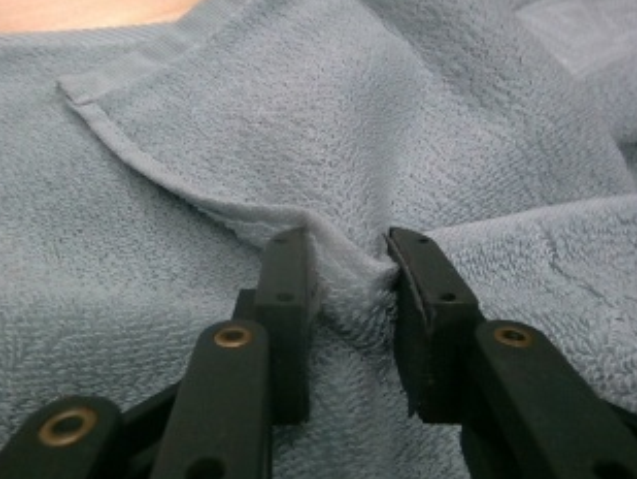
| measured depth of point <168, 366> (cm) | 8.9 |
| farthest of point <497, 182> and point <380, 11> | point <380, 11> |
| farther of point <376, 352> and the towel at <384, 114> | towel at <384, 114> |
